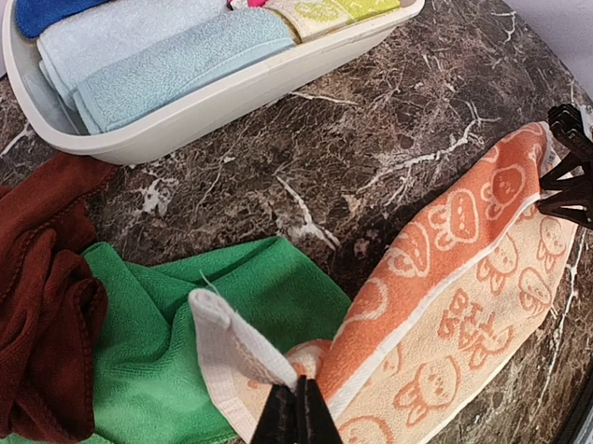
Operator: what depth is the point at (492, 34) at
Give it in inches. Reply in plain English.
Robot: Measured from the camera, the point at (492, 34) is 14.8 in away.
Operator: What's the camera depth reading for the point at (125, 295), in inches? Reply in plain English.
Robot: The z-distance from the camera to the point at (125, 295) is 6.7 in.
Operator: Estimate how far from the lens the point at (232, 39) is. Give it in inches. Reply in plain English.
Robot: The range from the camera to the point at (232, 39) is 7.5 in.
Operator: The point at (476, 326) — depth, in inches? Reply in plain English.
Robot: The point at (476, 326) appears at a camera distance of 9.2 in.
